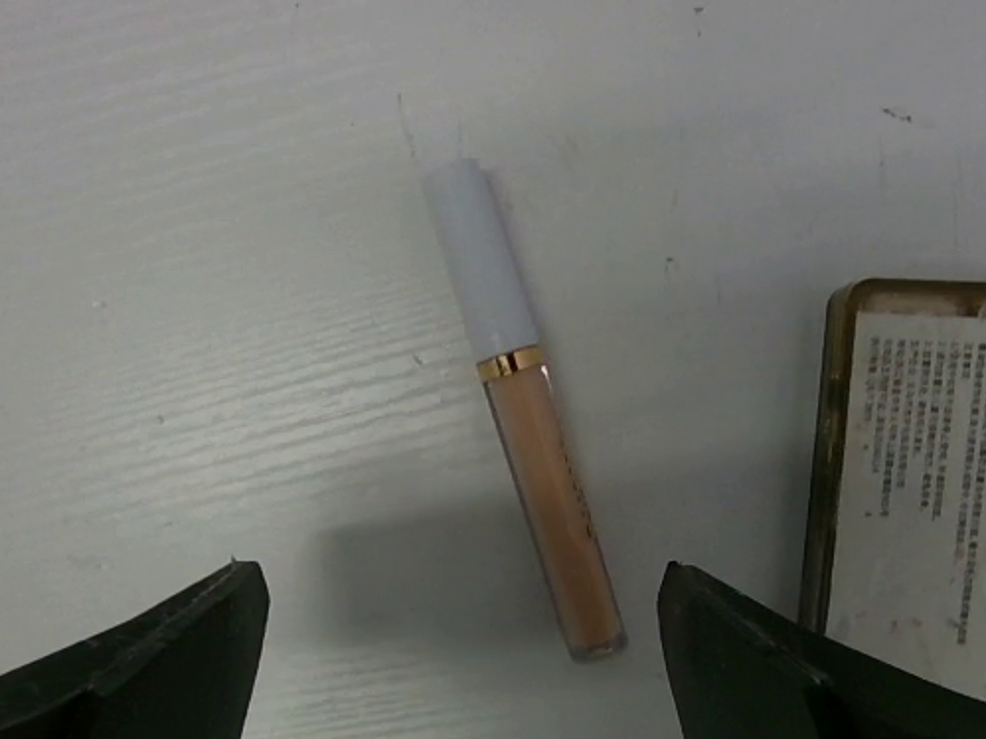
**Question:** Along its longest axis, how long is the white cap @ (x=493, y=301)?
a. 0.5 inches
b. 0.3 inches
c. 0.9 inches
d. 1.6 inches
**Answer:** d.

